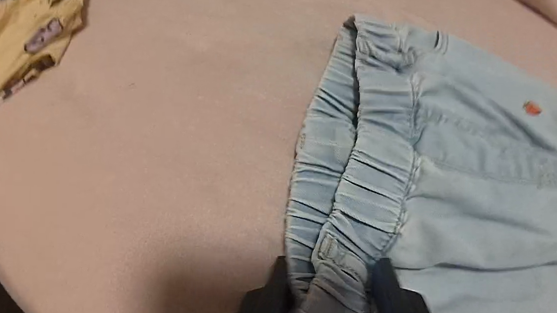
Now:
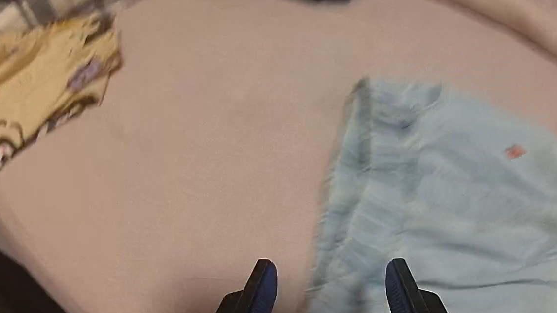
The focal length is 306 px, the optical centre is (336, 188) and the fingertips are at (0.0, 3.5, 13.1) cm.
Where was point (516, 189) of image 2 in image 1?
[539, 149]
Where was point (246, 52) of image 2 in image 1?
[220, 1]
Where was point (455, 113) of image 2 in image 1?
[459, 60]
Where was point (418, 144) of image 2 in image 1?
[419, 91]
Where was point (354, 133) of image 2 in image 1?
[338, 75]
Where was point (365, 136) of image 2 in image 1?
[352, 80]
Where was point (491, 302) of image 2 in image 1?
[524, 287]
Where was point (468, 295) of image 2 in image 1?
[500, 279]
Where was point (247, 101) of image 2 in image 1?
[213, 50]
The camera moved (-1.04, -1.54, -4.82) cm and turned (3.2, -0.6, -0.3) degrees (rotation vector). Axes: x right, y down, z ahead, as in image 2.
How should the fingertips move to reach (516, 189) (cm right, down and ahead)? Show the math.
In image 1: (539, 149)
Lens distortion: too large to triangulate
Estimated depth ≈ 21.9 cm
Right of the camera ≈ 14.7 cm
Down from the camera ≈ 0.0 cm
From the fingertips = (right, down, depth) - fingertips = (14.7, 0.0, 21.9) - (0.0, 3.5, 13.1) = (14.7, -3.5, 8.8) cm
Would the fingertips close on that exact spot? no
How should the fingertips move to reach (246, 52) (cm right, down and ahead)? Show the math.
In image 1: (220, 1)
Lens distortion: too large to triangulate
Estimated depth ≈ 27.9 cm
Right of the camera ≈ -9.1 cm
Down from the camera ≈ -13.9 cm
From the fingertips = (right, down, depth) - fingertips = (-9.1, -13.9, 27.9) - (0.0, 3.5, 13.1) = (-9.1, -17.4, 14.8) cm
Would the fingertips close on that exact spot? no
